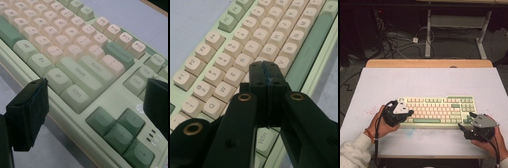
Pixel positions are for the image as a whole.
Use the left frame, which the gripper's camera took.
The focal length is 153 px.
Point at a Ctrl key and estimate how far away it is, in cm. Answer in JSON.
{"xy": [76, 96], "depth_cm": 12.7}
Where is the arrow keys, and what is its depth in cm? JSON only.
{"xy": [119, 127], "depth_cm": 11.9}
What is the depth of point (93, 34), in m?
0.181
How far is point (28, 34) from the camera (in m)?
0.159
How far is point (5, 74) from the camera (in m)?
0.156
